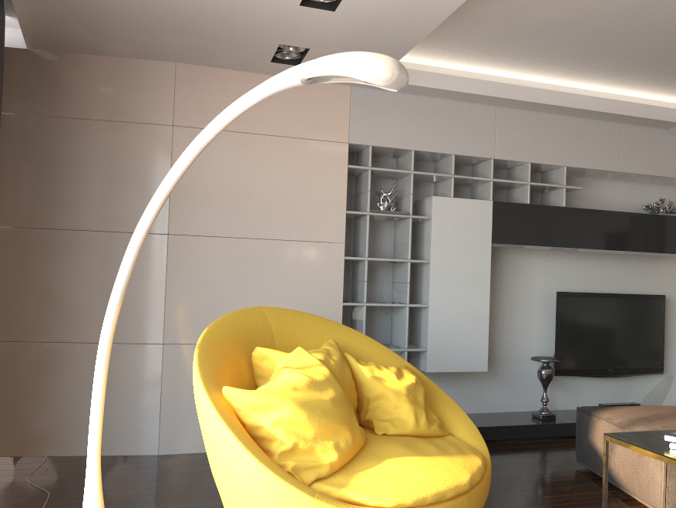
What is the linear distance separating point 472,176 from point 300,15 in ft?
7.47

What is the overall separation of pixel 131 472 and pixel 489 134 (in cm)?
331

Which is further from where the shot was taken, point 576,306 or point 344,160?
point 576,306

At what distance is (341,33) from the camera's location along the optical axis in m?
3.77

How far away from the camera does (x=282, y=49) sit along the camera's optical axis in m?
4.22

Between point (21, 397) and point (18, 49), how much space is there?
2134 millimetres

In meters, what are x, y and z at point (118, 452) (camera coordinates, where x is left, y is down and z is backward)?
(1.36, 1.24, -4.39)

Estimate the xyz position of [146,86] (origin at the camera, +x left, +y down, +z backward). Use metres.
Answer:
(1.20, -1.06, -4.48)

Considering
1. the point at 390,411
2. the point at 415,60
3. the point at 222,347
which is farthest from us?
the point at 415,60

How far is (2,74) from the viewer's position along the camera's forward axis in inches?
162

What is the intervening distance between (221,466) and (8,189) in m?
2.79

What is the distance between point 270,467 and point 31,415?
104 inches

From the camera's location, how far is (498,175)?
17.8ft

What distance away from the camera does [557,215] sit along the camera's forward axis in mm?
5152

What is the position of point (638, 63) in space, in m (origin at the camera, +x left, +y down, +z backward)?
(-2.05, -1.30, -4.45)

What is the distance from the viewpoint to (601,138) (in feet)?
17.3

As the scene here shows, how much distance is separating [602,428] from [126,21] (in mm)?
3528

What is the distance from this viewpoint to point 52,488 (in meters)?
3.73

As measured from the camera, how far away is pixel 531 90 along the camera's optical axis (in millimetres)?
4884

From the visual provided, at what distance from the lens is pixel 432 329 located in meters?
4.88

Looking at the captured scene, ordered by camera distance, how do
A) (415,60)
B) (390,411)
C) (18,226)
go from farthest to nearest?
(415,60)
(18,226)
(390,411)

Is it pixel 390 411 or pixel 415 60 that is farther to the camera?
pixel 415 60
